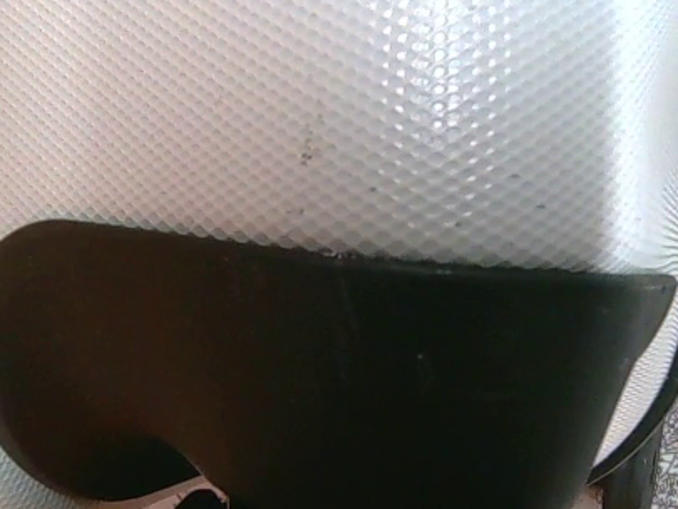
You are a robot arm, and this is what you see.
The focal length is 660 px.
- Quick one: depth of point (345,374)? I need it in centimetres.
- 6.2cm
- Work out how far point (588,287) is from the camera's viewpoint. I need it in centimetres.
- 6.2cm
- Between point (241,12) and point (657,34), what's the distance? I need it in centimetres.
- 4.2cm
- camera to point (241,12) distance pls
I need it in centimetres.
- 6.3cm
- Tell me the distance between the camera and point (402,399). I need it in centimetres.
- 6.2cm
- the depth at point (22,305)? I need it in centimetres.
- 7.8cm
- Taking 3cm as the threshold, is point (605,220) beyond it from the camera? Write 1 for yes and 0 for no.
- 1
